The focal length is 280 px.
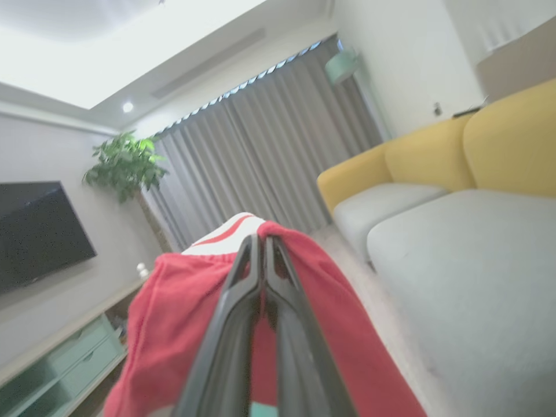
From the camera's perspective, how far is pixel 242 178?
146.51 inches

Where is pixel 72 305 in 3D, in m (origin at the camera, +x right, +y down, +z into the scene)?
(-1.553, 0.732, 1.975)

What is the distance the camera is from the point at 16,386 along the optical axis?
132.6 cm

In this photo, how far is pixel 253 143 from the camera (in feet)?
12.048

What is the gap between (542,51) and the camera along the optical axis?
1.173 metres

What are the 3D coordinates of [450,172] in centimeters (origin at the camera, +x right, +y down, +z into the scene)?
(94.9, -19.9, 161.1)

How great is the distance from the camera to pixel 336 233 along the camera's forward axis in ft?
10.129

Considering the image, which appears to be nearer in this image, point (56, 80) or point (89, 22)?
point (89, 22)

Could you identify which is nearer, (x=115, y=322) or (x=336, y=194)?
(x=115, y=322)

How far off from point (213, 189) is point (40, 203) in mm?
2003

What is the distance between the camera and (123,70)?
2723 millimetres

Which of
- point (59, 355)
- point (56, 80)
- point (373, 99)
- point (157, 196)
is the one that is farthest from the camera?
point (157, 196)

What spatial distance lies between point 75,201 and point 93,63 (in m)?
1.261

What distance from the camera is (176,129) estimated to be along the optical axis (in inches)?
146.57

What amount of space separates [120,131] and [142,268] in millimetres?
2110

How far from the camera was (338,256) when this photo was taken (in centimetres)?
236.2

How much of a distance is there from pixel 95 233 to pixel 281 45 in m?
3.012

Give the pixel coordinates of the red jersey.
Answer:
(167,324)
